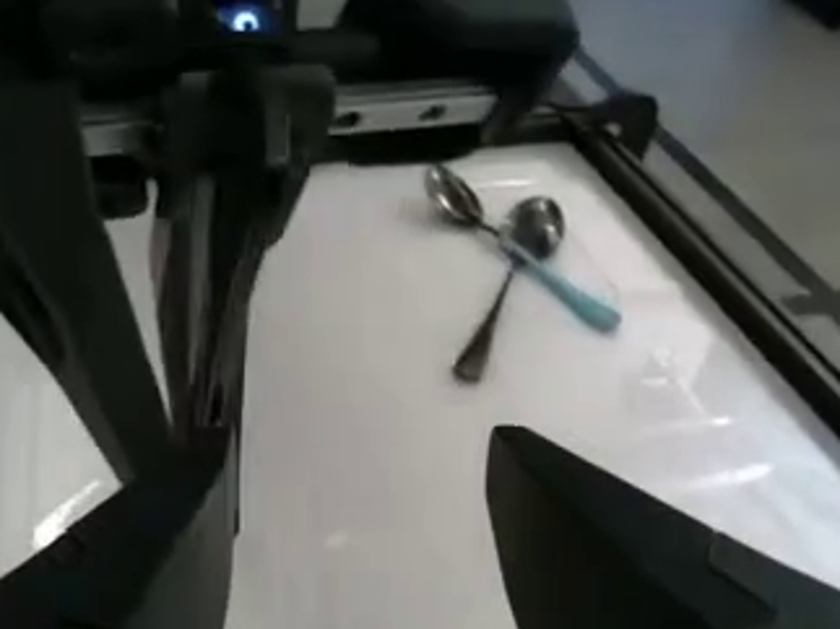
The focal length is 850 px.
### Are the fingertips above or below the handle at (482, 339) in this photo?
The fingertips appear below the handle at (482, 339) in the photo.

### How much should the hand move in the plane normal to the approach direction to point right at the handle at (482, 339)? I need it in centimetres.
Aligning the claw with the handle at (482, 339) in the gripper frame takes 8.9 centimeters right and 12.1 centimeters down.

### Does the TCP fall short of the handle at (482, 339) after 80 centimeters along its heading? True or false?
False.

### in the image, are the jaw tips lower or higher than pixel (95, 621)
The jaw tips are higher in the image.

